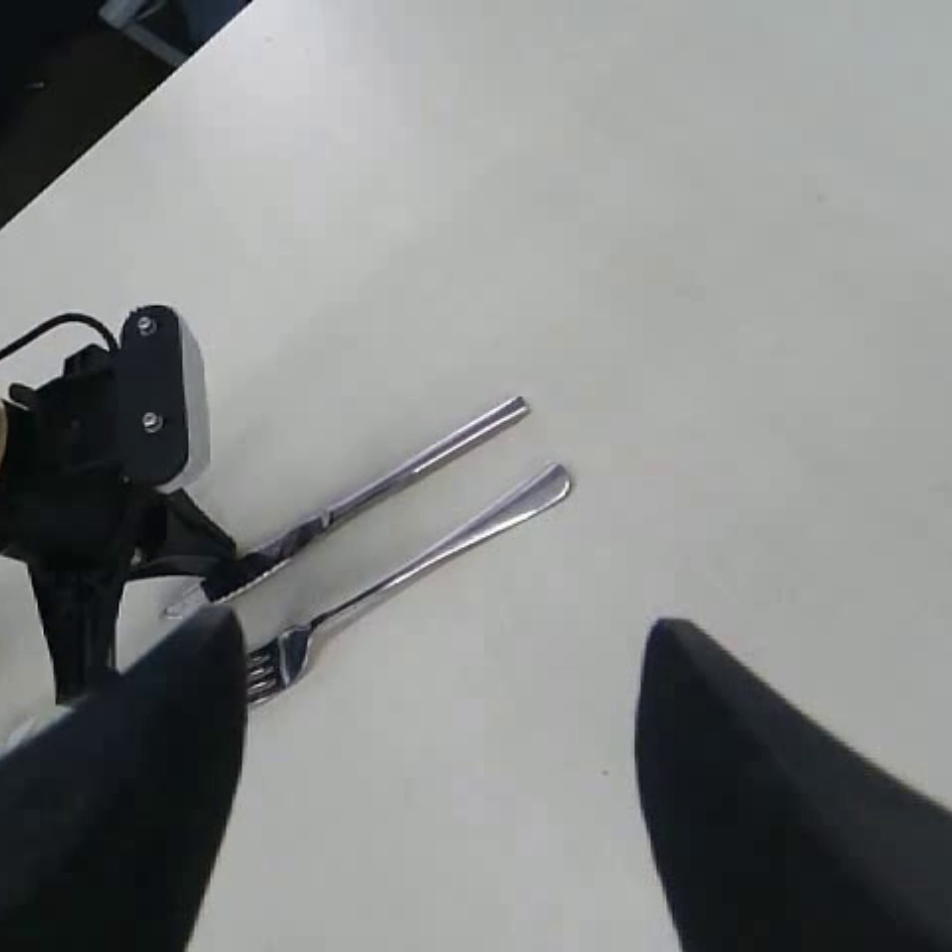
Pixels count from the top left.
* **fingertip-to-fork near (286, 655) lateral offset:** left: 58 mm
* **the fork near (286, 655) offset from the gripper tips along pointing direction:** 275 mm
